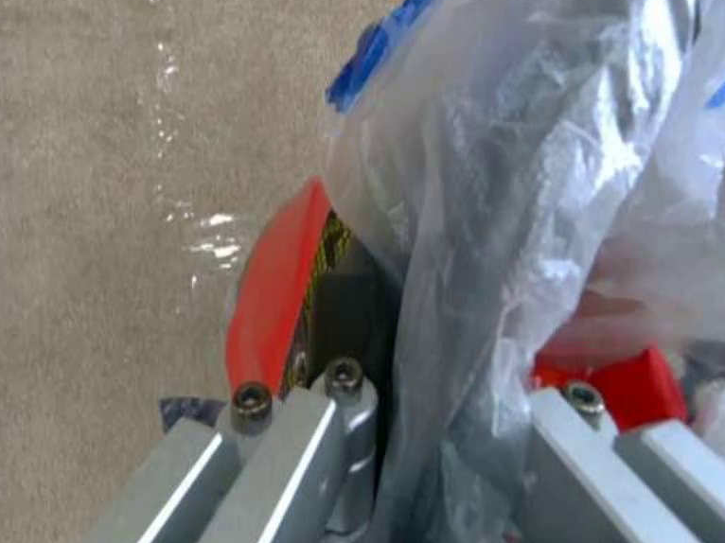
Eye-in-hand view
* **the point at (114, 1) camera distance:** 0.41 m
* **the point at (23, 61) camera distance:** 0.37 m
* **the point at (12, 221) camera distance:** 0.36 m
* **the point at (237, 188) camera distance:** 0.44 m
